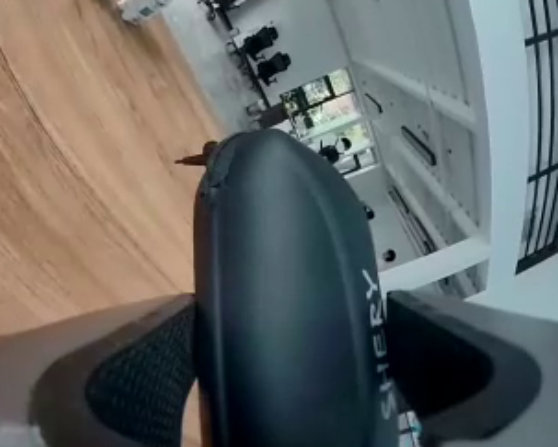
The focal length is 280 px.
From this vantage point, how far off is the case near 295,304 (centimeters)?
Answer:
9.3 cm
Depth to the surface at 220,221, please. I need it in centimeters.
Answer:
9.9 cm
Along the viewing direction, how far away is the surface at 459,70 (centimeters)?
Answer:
207.6 cm
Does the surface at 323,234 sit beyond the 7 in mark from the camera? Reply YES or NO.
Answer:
NO
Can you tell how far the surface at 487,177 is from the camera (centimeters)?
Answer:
222.2 cm
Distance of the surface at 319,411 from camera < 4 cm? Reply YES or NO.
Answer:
NO
